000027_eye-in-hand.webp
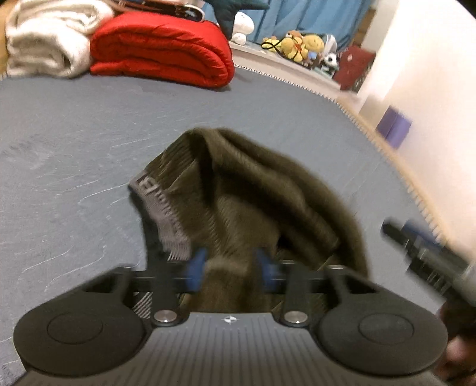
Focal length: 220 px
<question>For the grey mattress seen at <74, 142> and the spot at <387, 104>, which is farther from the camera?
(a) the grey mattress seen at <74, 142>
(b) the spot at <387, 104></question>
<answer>(b)</answer>
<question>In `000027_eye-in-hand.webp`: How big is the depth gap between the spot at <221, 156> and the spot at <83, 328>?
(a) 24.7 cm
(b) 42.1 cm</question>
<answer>(a)</answer>
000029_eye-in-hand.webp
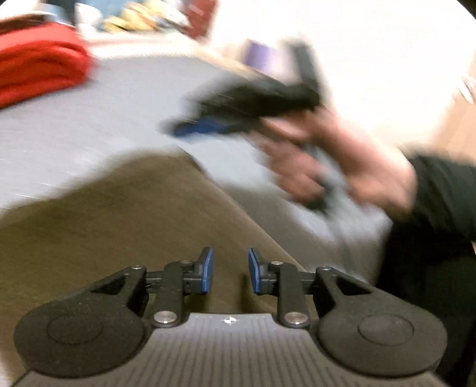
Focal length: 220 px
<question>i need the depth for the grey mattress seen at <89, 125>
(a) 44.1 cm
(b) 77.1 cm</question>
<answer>(a)</answer>
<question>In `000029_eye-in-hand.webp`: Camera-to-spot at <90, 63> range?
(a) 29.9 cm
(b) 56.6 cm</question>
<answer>(b)</answer>
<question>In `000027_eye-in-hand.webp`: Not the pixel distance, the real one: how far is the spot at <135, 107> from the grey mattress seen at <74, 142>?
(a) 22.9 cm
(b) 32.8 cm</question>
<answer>(a)</answer>
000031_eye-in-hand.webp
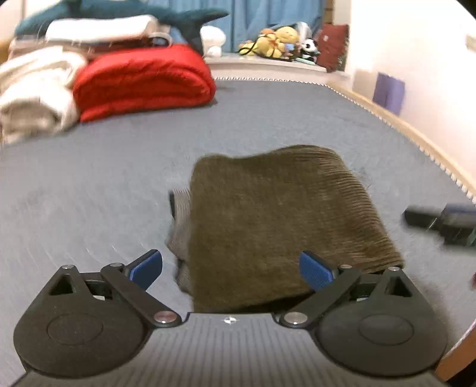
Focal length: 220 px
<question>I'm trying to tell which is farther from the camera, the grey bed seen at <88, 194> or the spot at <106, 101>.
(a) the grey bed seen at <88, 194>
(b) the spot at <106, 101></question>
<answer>(b)</answer>
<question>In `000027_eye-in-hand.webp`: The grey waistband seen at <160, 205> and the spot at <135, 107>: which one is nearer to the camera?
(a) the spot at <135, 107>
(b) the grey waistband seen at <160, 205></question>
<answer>(b)</answer>
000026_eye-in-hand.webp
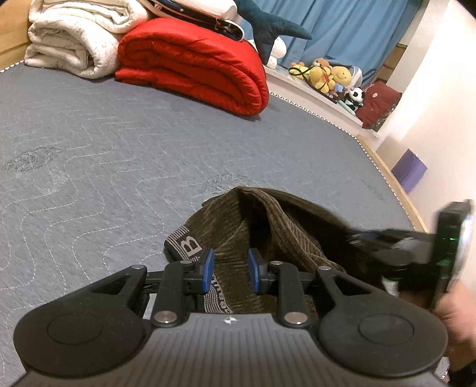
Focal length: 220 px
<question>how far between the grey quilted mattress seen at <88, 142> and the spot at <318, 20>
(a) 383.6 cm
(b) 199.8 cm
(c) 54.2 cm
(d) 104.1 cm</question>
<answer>(b)</answer>
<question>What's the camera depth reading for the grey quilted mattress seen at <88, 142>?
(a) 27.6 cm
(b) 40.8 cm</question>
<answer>(b)</answer>
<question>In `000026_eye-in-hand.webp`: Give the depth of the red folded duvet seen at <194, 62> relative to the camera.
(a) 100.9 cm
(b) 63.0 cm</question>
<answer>(b)</answer>
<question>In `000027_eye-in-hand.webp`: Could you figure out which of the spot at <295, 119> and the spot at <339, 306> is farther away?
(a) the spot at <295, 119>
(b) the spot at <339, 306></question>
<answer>(a)</answer>
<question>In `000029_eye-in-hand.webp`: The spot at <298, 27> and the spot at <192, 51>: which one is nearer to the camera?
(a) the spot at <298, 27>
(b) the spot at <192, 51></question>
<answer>(a)</answer>
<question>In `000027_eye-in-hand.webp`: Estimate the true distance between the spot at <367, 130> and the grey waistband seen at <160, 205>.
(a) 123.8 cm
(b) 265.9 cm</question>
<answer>(a)</answer>
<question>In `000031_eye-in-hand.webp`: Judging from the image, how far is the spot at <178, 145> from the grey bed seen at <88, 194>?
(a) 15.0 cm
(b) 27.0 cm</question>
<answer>(b)</answer>
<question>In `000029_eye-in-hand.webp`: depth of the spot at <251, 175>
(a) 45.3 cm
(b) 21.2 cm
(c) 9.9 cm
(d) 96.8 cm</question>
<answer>(a)</answer>
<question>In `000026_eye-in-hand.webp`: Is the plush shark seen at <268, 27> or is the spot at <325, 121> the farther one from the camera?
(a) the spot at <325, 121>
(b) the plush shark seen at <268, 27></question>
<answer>(a)</answer>
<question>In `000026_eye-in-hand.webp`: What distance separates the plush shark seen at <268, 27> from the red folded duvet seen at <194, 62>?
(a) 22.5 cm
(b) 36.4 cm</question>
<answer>(b)</answer>
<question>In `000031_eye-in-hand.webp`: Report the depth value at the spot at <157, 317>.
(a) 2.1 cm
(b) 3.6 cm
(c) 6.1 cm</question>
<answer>(c)</answer>
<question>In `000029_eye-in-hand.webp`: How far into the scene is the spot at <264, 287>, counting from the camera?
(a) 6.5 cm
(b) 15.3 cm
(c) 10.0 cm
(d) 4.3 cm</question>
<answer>(c)</answer>
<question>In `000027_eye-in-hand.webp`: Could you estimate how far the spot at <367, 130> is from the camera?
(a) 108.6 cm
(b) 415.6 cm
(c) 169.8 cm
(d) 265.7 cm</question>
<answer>(a)</answer>
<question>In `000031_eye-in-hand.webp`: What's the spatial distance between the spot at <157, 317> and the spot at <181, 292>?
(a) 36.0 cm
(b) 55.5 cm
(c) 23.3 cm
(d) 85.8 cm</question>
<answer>(c)</answer>
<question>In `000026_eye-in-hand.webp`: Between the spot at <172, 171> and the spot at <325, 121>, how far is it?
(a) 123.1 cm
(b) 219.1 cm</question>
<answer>(a)</answer>
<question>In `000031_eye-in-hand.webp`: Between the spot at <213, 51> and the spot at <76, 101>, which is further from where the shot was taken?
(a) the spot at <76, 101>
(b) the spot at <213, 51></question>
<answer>(b)</answer>
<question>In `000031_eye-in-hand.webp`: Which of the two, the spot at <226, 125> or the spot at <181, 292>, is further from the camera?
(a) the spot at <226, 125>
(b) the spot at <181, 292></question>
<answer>(a)</answer>
